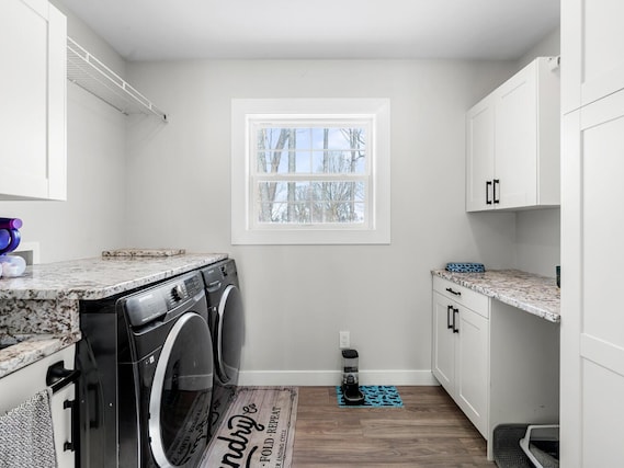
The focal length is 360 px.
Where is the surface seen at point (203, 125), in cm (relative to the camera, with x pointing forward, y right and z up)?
(271, -81, 81)

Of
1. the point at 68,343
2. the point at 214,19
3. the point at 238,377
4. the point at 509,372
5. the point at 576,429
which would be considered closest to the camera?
the point at 68,343

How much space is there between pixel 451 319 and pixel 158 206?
87.3 inches

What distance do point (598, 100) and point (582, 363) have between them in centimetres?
89

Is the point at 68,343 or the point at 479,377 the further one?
the point at 479,377

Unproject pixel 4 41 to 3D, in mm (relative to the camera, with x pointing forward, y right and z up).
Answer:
(1091, -915, 576)

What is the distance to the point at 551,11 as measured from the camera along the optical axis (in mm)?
2096

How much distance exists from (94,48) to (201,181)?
1040 mm

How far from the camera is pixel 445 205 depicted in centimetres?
271

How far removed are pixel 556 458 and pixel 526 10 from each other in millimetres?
2408

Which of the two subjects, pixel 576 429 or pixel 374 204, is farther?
pixel 374 204

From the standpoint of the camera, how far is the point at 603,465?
3.83 ft

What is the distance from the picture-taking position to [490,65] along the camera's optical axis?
2.69 meters

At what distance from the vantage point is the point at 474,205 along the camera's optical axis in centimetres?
259

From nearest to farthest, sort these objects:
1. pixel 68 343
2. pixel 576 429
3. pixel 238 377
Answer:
pixel 68 343 → pixel 576 429 → pixel 238 377

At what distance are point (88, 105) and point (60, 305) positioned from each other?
172 cm

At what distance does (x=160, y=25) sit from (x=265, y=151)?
1.04m

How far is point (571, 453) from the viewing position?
51.4 inches

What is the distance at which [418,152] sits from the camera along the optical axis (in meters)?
2.70

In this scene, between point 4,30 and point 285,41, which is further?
point 285,41

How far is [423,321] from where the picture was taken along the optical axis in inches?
107

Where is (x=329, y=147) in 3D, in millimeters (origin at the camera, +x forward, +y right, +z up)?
(2841, 138, 677)

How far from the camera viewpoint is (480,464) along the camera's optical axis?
1.82m
